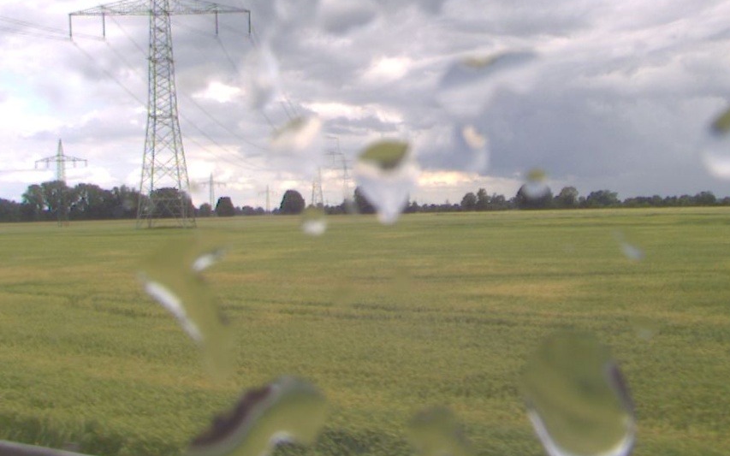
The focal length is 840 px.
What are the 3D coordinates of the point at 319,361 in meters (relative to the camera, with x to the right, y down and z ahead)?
(-0.77, 2.23, 14.60)

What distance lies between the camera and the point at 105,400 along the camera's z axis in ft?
37.2

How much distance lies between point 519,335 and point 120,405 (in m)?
9.30

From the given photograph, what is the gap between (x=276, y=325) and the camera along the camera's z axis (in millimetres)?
20106

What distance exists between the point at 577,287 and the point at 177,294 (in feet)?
44.1

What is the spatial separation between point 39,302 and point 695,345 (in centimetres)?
1975

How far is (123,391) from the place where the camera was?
1183cm

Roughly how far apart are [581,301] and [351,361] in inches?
448

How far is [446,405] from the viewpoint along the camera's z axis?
11330mm

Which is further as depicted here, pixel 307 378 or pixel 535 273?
pixel 535 273

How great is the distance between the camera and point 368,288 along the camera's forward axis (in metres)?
29.9

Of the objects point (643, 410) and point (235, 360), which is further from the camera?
point (235, 360)

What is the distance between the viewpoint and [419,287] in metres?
29.3

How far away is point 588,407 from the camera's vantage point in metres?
11.1

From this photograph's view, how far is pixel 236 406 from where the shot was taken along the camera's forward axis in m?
10.8

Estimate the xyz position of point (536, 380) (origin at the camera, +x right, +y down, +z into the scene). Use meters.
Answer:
(2.59, 2.20, 12.53)

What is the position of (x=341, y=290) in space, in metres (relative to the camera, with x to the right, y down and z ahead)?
(-0.76, 2.05, 28.59)

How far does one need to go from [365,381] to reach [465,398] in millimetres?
2155

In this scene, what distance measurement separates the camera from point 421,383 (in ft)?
42.1

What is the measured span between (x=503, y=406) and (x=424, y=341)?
17.9 ft

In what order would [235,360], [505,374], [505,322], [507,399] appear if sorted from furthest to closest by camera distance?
[505,322], [235,360], [505,374], [507,399]

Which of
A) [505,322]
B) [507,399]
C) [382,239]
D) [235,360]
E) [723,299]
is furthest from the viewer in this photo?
[382,239]

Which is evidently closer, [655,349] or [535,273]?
[655,349]
